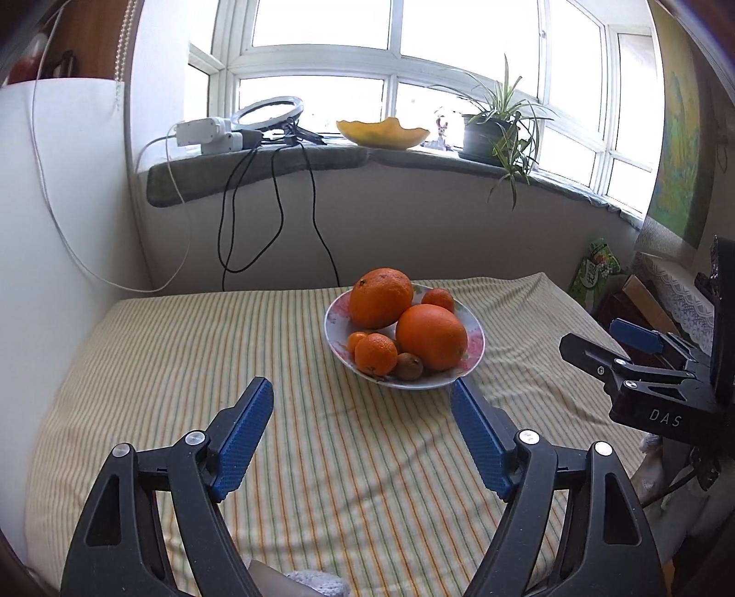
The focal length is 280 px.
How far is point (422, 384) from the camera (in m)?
0.239
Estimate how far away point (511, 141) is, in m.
0.417
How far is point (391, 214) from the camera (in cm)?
52.0
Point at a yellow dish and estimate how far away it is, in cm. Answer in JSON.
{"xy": [384, 135], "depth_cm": 43.8}
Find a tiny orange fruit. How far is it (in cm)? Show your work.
Position in the image: (376, 355)
Edge pixels: (354, 354), (397, 354)
Apparent size = 397 - 354 = 43 px
True size ≈ 3.7 cm
Depth = focal length * true size / apparent size = 280 * 3.7 / 43 = 24.1 cm
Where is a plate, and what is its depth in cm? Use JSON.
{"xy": [338, 324], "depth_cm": 30.6}
